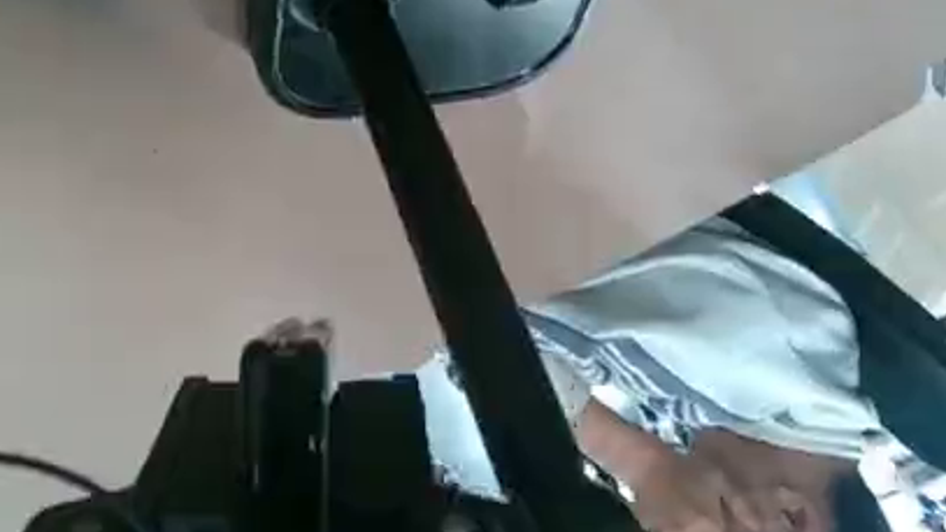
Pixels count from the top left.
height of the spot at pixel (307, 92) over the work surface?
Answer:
0.7 in.
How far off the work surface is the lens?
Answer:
7.8 in.
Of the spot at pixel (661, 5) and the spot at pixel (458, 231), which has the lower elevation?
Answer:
The spot at pixel (661, 5).
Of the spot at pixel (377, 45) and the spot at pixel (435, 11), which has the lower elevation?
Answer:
The spot at pixel (435, 11).
